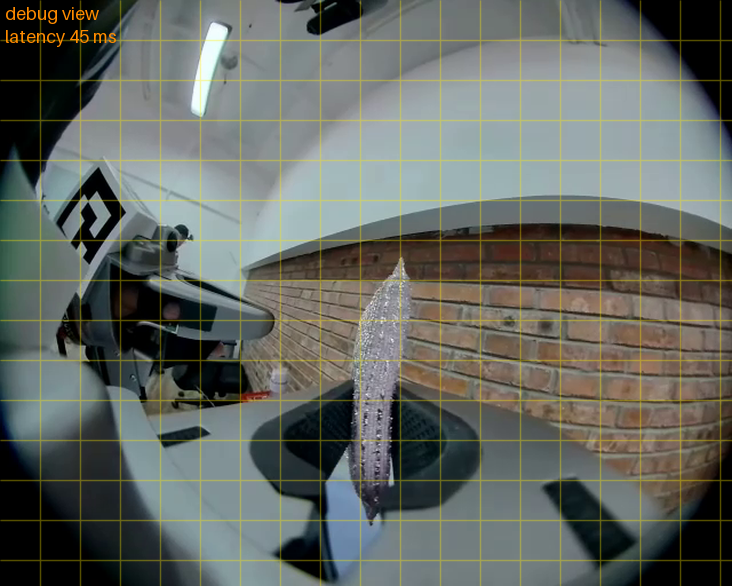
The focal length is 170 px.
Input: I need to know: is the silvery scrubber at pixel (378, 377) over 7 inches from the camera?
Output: Nope
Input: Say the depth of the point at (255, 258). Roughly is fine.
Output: ~59 inches
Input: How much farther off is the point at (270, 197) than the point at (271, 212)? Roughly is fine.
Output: ~17 inches
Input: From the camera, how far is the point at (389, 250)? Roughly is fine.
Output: ~25 inches
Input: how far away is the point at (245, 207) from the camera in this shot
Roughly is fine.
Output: ~88 inches
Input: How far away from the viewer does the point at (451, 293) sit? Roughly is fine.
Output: ~18 inches
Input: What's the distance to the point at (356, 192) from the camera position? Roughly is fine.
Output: ~24 inches
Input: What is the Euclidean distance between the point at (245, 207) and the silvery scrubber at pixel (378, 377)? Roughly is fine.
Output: ~128 inches
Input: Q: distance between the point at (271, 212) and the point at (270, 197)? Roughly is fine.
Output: ~29 inches
